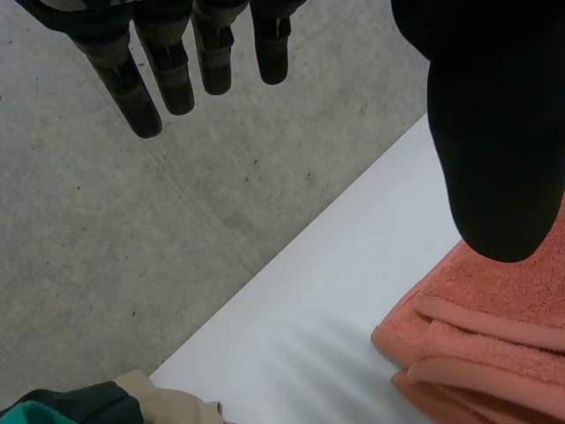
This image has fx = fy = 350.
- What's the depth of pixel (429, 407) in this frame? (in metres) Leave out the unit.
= 0.226
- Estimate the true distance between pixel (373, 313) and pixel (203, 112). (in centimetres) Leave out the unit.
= 48.1
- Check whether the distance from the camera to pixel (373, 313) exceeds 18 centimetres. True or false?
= True
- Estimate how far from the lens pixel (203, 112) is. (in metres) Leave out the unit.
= 0.644
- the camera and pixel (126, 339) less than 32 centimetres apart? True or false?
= False
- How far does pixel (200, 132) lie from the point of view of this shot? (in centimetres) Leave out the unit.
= 64.1
